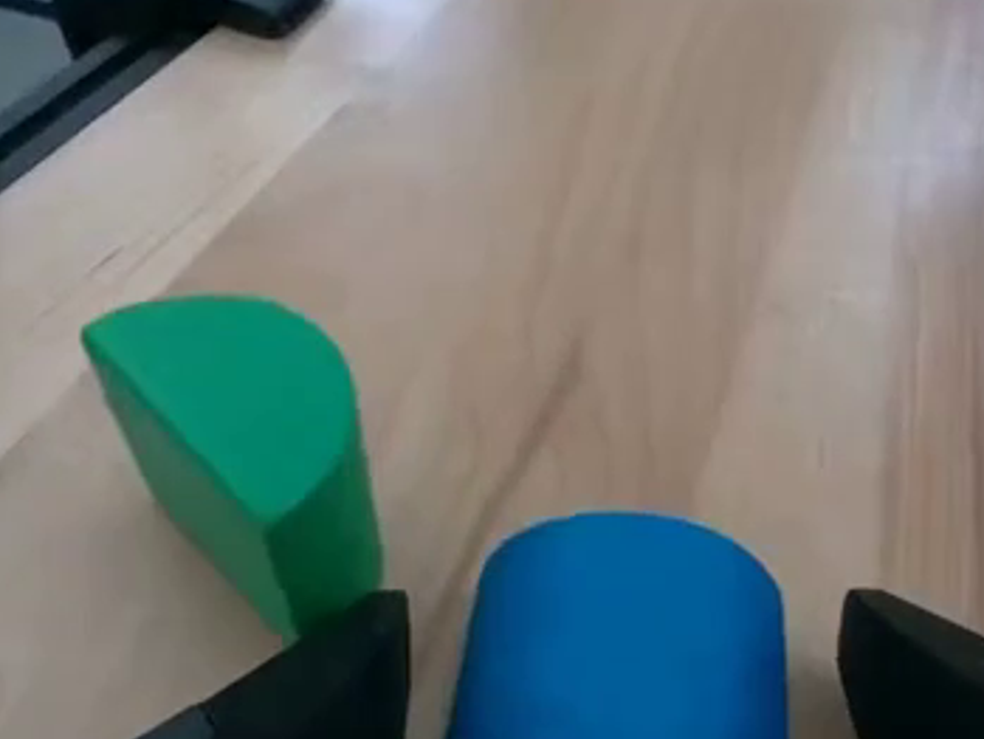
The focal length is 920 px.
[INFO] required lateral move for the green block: Left.
